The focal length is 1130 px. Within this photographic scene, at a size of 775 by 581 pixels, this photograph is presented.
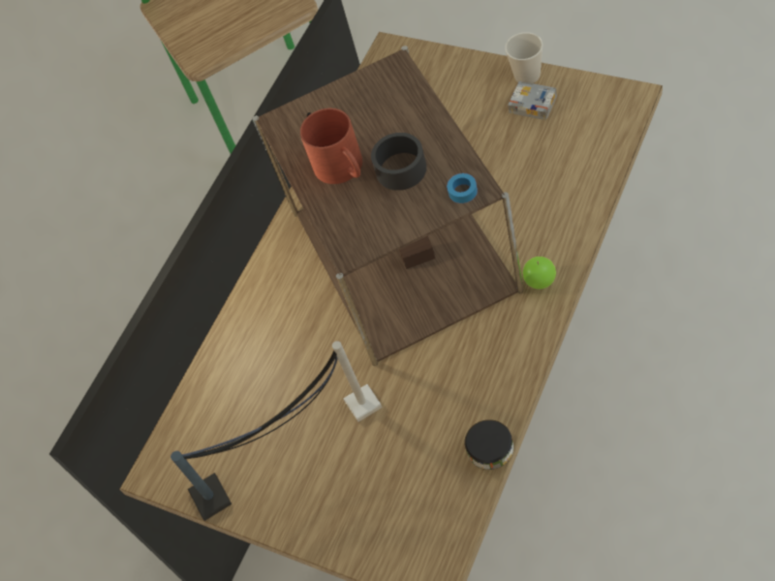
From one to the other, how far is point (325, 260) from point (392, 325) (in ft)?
0.719

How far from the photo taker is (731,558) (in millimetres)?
2693

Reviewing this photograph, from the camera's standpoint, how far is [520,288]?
217.6cm

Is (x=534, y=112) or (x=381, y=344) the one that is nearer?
(x=381, y=344)

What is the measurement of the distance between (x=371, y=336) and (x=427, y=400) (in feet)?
0.590

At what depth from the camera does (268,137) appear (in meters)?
2.110

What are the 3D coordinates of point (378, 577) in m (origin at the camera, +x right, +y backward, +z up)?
(-0.016, -1.942, -0.494)

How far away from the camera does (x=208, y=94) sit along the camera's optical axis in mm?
3318

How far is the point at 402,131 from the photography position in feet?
6.748

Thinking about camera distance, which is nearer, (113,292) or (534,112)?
(534,112)

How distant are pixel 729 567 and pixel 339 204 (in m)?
1.392

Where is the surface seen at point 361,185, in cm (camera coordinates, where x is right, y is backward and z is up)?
(-4.6, -200.7, 18.7)

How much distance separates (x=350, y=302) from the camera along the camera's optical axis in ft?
6.472

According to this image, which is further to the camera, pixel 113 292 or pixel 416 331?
pixel 113 292

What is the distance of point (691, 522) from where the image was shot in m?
2.757

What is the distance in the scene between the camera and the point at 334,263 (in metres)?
1.926

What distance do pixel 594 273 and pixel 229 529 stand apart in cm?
151.3
